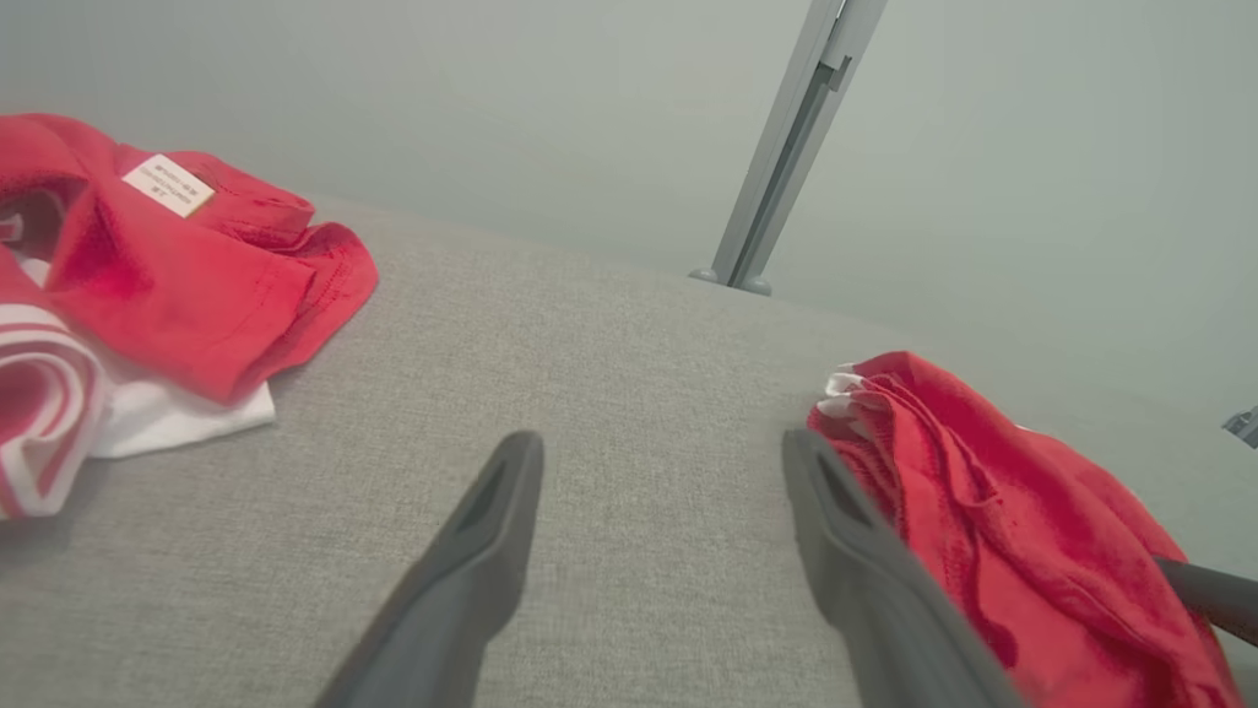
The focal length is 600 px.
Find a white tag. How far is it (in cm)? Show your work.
Location: (160, 177)
Edges: (140, 165), (198, 205)
Span in pixels = √((198 - 140)² + (205 - 165)²) = 70 px
Actual span ≈ 2.6 cm
Distance = focal length · actual span / span in pixels = 600 · 2.6 / 70 = 22.3 cm
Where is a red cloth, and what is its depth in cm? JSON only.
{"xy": [1036, 539], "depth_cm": 22.0}
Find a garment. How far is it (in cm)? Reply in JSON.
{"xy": [28, 419], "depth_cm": 15.3}
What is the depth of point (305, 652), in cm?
15.5
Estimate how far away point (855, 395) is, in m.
0.255
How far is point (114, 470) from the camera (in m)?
0.173
